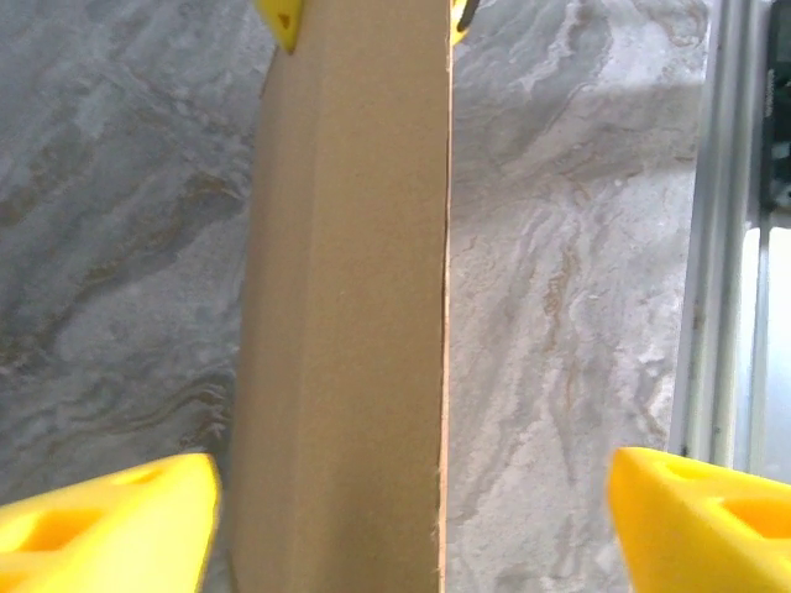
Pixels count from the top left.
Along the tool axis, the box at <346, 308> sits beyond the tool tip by 2 inches.
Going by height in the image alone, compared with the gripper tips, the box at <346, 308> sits higher.
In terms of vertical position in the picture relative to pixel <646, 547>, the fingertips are further up.
